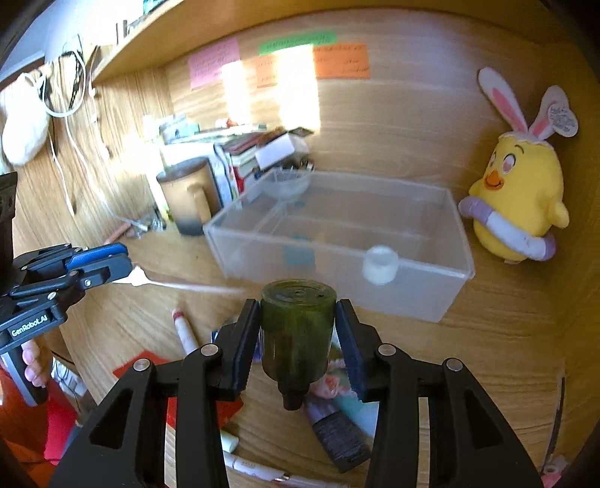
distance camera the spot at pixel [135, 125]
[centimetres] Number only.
37
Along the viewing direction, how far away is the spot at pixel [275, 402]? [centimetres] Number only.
16
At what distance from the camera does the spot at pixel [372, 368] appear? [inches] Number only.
3
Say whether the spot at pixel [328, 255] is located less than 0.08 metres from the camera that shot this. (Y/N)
N
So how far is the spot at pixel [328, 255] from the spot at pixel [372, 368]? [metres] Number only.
0.12
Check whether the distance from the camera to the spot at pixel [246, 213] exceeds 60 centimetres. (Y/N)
N
